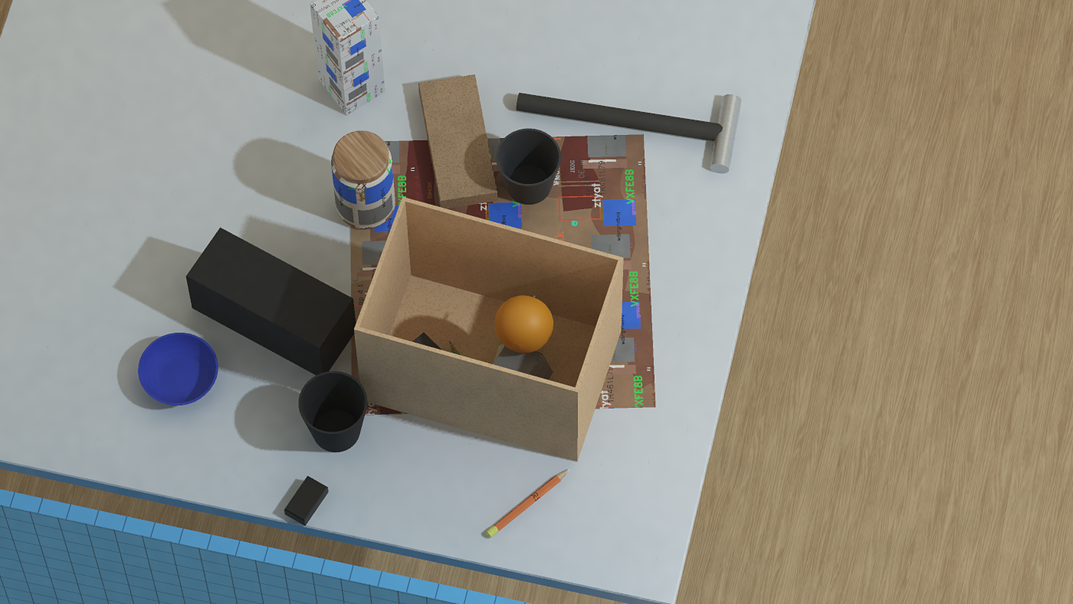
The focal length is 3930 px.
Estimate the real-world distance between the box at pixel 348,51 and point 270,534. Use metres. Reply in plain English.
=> That's roughly 1.05 metres.
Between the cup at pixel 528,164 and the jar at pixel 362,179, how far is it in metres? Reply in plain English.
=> About 0.27 metres apart.
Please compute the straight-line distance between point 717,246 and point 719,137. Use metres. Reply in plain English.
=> Around 0.16 metres.
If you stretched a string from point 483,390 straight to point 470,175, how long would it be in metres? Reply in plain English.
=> About 0.39 metres.
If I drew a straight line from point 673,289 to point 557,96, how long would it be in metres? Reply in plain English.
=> ~0.34 metres
